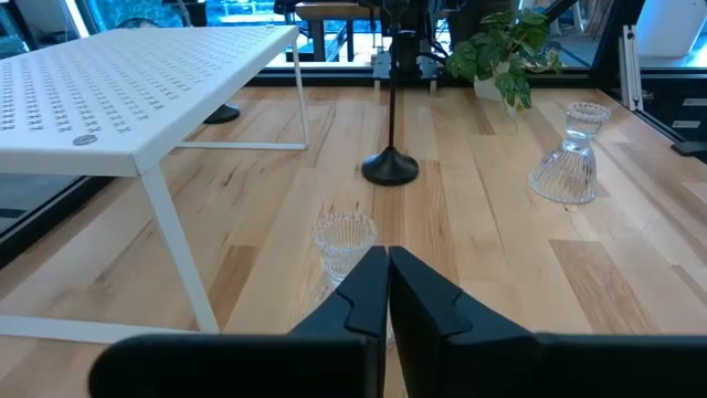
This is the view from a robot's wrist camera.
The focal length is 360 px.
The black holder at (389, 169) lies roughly 12.9 inches from the fingertips.
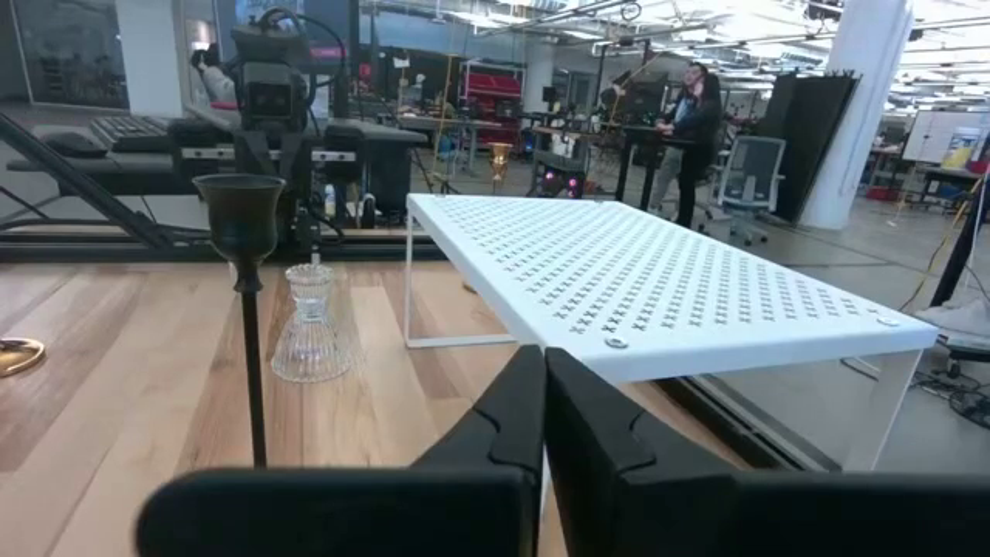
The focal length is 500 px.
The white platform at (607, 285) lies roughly 7.0 inches from the fingertips.
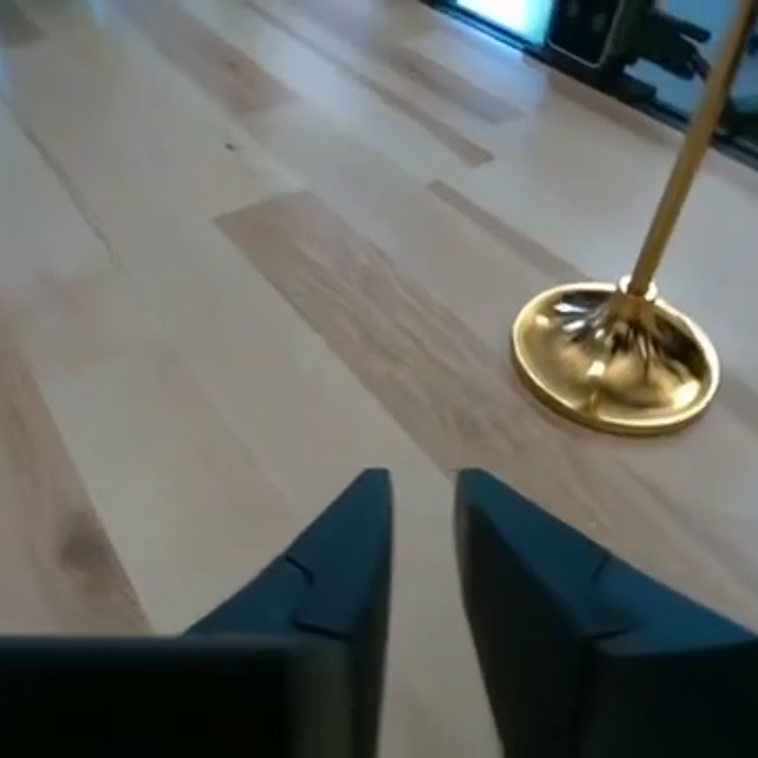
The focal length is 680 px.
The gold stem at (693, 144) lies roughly 4.7 inches from the fingertips.
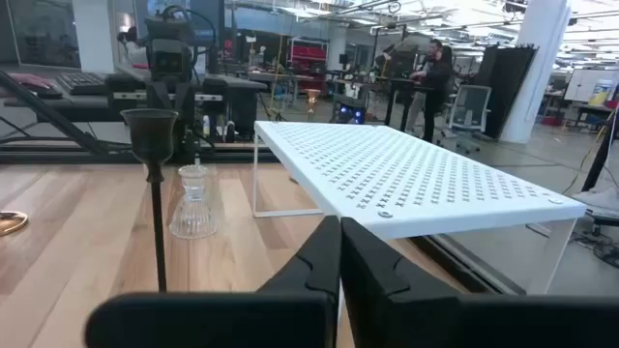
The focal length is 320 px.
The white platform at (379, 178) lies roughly 7.0 inches from the fingertips.
